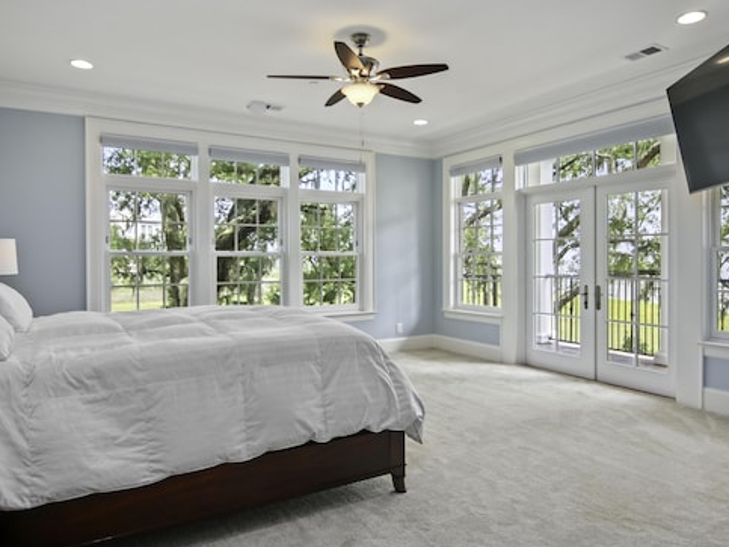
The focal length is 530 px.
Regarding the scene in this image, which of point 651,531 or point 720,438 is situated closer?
point 651,531

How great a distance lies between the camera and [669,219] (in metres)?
4.33

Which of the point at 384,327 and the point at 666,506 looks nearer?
the point at 666,506

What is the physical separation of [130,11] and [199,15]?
0.40m

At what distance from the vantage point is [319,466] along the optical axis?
2446 mm

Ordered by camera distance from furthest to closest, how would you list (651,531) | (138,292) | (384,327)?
1. (384,327)
2. (138,292)
3. (651,531)

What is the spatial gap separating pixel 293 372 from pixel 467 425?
1761 millimetres

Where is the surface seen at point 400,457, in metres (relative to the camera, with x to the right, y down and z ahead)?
(0.18, 0.91, 2.66)

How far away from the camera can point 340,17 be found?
3.27m

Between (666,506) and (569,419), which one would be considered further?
(569,419)

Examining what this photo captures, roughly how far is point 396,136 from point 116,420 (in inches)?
199

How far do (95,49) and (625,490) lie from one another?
430cm

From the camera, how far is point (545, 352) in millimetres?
5483

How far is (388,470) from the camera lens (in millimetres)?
2636

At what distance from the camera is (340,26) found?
11.1ft

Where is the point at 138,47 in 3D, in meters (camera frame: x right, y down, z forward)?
(-1.58, -1.57, 3.74)

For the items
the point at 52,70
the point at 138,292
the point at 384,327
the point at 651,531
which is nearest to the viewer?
the point at 651,531

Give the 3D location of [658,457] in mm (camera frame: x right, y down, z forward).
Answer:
(1704, 1061, 3078)

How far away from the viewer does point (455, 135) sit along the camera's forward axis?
20.6ft

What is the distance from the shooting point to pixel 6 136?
4.50 metres

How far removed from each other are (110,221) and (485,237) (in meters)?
3.92

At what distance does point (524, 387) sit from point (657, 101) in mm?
2593

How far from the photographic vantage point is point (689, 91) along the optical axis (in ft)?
11.0
